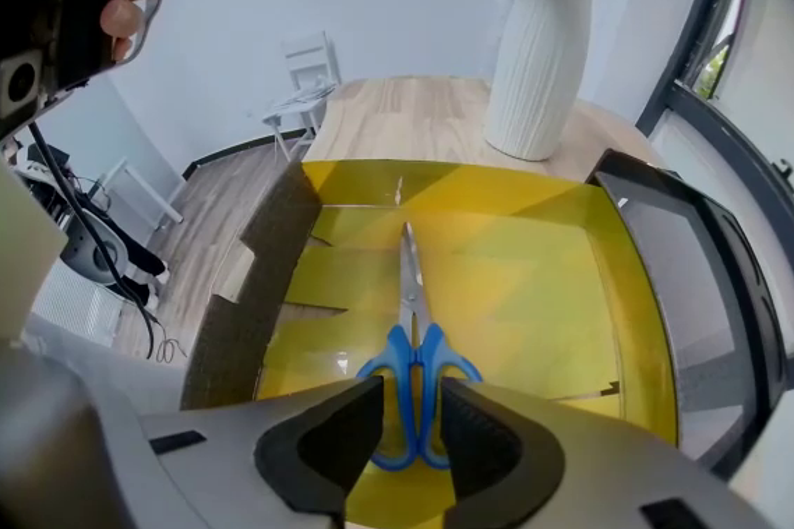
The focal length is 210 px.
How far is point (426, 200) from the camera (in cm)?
16.3
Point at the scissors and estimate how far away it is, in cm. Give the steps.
Location: (401, 356)
Edges: (387, 343), (478, 371)
Size in the image = √((478 − 387)² + (371 − 343)²) = 95 px
Physical size ≈ 5.7 cm
Distance = focal length × physical size / size in the image = 210 × 5.7 / 95 = 12.6 cm
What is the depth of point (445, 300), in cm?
13.6
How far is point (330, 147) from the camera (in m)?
0.238
